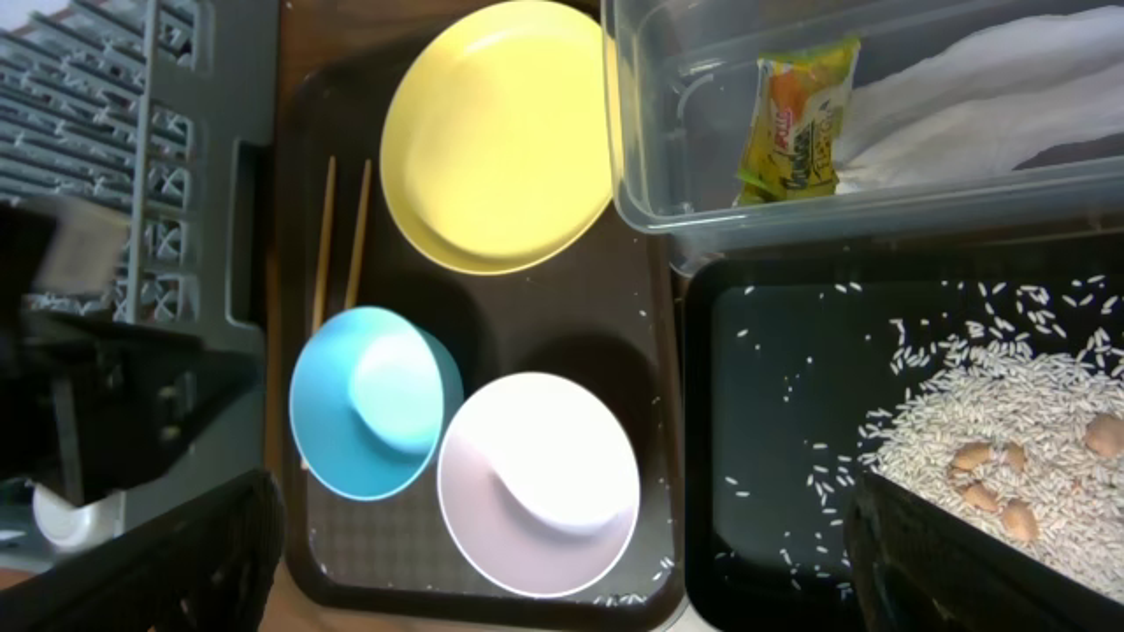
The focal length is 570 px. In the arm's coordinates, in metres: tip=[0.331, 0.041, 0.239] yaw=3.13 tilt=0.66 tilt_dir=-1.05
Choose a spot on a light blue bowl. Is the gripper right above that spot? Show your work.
Light blue bowl: at (376, 392)
Where the gripper would land: (719, 429)
Error right in the picture ~ -0.234 m
Error up in the picture ~ 0.019 m
Picture right, in the arm's axes = (cos(yaw), sin(yaw)) = (cos(3.13), sin(3.13)) = (-1.000, 0.012)
Picture up, in the arm's axes = (-sin(yaw), cos(yaw)) = (-0.012, -1.000)
Move = error right * picture right + error up * picture up = -0.234 * (-1.000, 0.012) + 0.019 * (-0.012, -1.000) = (0.234, -0.022) m
Goal = tip + move = (0.331, 0.041) + (0.234, -0.022) = (0.565, 0.019) m
Distance to move = sqrt(0.234**2 + (-0.022)**2) = 0.235 m
Lined up (within 0.02 m)? 0.235 >= 0.02, so no
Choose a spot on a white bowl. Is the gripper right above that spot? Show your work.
White bowl: at (536, 464)
Where the gripper would land: (719, 429)
Error right in the picture ~ -0.110 m
Error up in the picture ~ -0.024 m
Picture right, in the arm's axes = (cos(yaw), sin(yaw)) = (cos(3.13), sin(3.13)) = (-1.000, 0.012)
Picture up, in the arm's axes = (-sin(yaw), cos(yaw)) = (-0.012, -1.000)
Move = error right * picture right + error up * picture up = -0.110 * (-1.000, 0.012) + (-0.024) * (-0.012, -1.000) = (0.110, 0.023) m
Goal = tip + move = (0.331, 0.041) + (0.110, 0.023) = (0.441, 0.064) m
Distance to move = sqrt(0.110**2 + 0.023**2) = 0.112 m
Lined up (within 0.02 m)? 0.112 >= 0.02, so no
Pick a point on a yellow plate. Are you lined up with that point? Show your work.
Yellow plate: at (494, 155)
Where the gripper would land: (719, 429)
Error right in the picture ~ -0.142 m
Error up in the picture ~ 0.180 m
Picture right, in the arm's axes = (cos(yaw), sin(yaw)) = (cos(3.13), sin(3.13)) = (-1.000, 0.012)
Picture up, in the arm's axes = (-sin(yaw), cos(yaw)) = (-0.012, -1.000)
Move = error right * picture right + error up * picture up = -0.142 * (-1.000, 0.012) + 0.180 * (-0.012, -1.000) = (0.140, -0.182) m
Goal = tip + move = (0.331, 0.041) + (0.140, -0.182) = (0.471, -0.141) m
Distance to move = sqrt(0.140**2 + (-0.182)**2) = 0.230 m
Lined up (within 0.02 m)? 0.230 >= 0.02, so no
